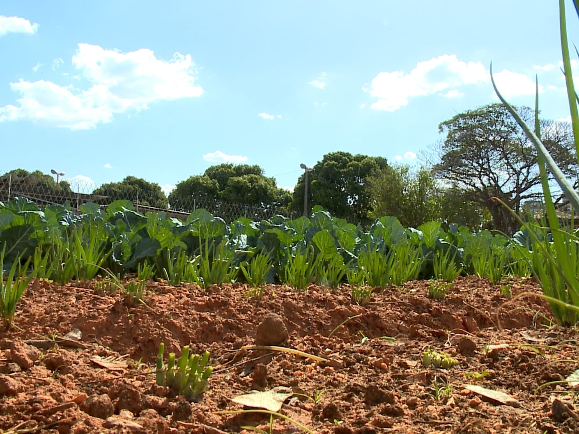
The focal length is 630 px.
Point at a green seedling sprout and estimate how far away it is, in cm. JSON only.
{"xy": [184, 373], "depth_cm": 83.3}
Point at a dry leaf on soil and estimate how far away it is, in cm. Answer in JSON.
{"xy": [494, 396], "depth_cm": 86.8}
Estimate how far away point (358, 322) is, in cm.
128.7
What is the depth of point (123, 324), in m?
1.137
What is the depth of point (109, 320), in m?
1.149
